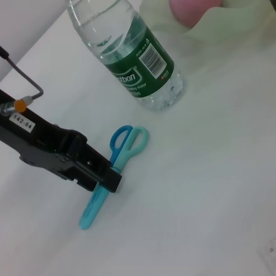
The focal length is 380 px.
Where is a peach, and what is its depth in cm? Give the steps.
Location: (196, 1)
Edges: (169, 6), (220, 6)
Span in the image = 220 - 169 = 51 px
Real span: about 6.0 cm
Depth = focal length * real span / span in the image = 380 * 6.0 / 51 = 44.7 cm
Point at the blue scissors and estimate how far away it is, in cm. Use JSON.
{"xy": [118, 155], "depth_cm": 40.8}
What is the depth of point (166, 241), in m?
0.316
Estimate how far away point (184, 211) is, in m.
0.324
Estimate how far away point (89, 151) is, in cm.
34.2
